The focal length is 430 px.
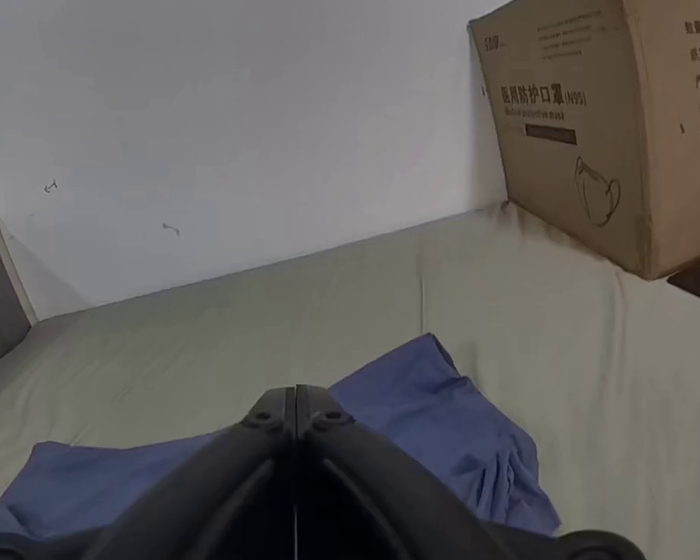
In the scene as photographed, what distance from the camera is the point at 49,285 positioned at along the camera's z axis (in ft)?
3.748

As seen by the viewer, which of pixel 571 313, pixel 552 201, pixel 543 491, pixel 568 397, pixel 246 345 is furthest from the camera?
pixel 552 201

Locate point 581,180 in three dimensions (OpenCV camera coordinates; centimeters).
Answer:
(44.9, -17.3, 74.2)

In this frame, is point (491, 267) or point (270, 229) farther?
point (270, 229)

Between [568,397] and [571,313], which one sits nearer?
[568,397]

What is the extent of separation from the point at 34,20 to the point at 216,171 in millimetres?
730

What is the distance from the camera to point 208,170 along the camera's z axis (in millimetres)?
1063

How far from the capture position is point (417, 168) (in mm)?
1115

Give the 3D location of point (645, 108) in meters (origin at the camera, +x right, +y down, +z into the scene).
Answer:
(0.440, -0.225, 0.502)

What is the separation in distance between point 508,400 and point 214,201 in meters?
0.896

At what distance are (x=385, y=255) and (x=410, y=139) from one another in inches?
12.95

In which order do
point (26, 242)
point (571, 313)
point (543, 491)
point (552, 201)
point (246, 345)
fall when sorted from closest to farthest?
point (543, 491) < point (571, 313) < point (246, 345) < point (552, 201) < point (26, 242)

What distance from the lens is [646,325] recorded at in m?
0.511

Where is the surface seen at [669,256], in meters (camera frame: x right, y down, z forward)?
(0.525, -0.017, 0.588)

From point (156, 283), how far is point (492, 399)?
1003 millimetres

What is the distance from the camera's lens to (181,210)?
109.6 centimetres

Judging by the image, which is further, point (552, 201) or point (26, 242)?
point (26, 242)

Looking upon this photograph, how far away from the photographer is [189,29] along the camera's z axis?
91.6 cm

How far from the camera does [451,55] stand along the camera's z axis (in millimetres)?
1010

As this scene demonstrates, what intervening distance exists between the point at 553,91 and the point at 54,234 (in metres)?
1.363

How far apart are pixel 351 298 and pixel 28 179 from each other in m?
1.021

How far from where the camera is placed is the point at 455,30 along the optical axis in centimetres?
98.5

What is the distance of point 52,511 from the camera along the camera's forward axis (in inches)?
16.02
